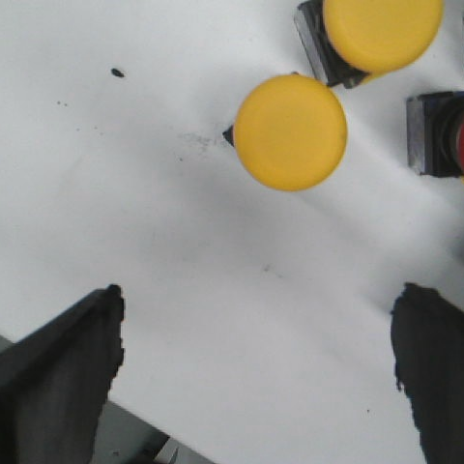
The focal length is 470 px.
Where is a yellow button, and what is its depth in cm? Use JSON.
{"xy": [291, 130], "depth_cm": 15.6}
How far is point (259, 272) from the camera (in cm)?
24.4
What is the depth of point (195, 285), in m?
0.243
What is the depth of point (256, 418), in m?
0.261
